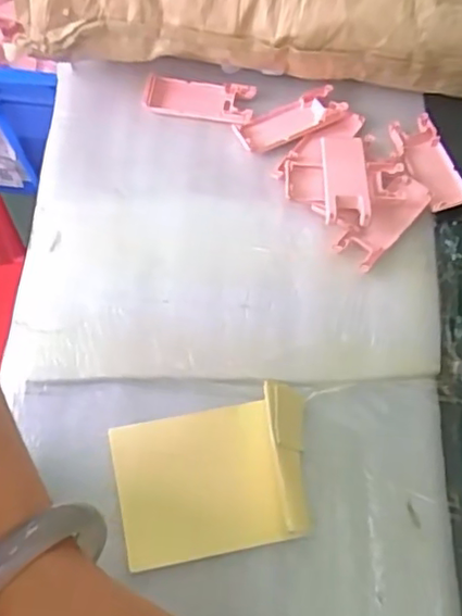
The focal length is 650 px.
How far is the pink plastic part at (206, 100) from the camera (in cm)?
62.6
